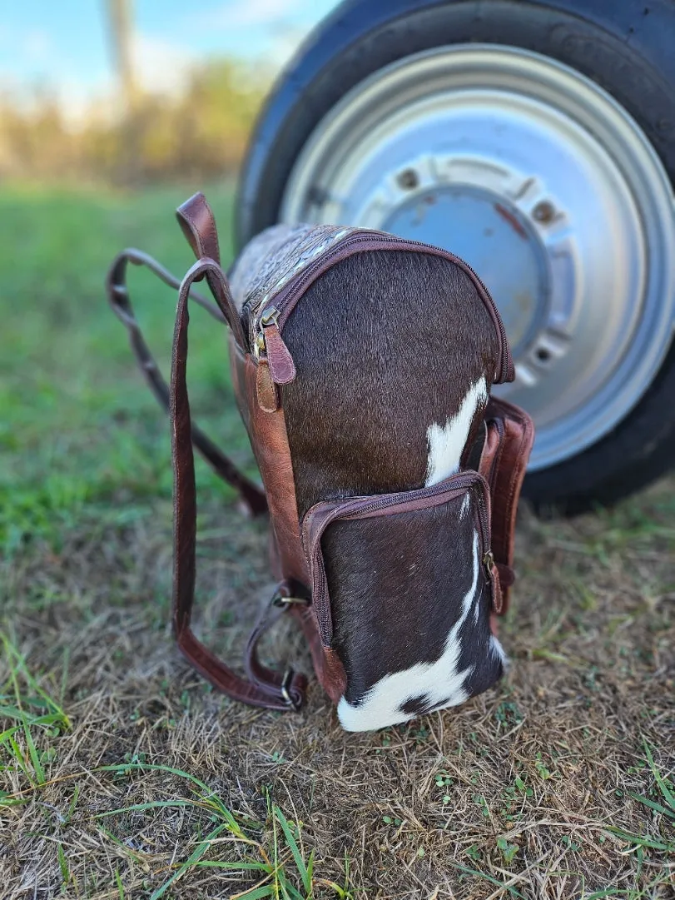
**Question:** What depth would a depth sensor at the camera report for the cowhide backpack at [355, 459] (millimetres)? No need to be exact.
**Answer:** 619

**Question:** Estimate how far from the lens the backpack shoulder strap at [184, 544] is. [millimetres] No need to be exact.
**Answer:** 723

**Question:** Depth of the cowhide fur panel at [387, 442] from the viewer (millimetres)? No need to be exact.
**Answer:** 614

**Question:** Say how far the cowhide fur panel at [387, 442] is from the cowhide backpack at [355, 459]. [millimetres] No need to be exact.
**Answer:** 27

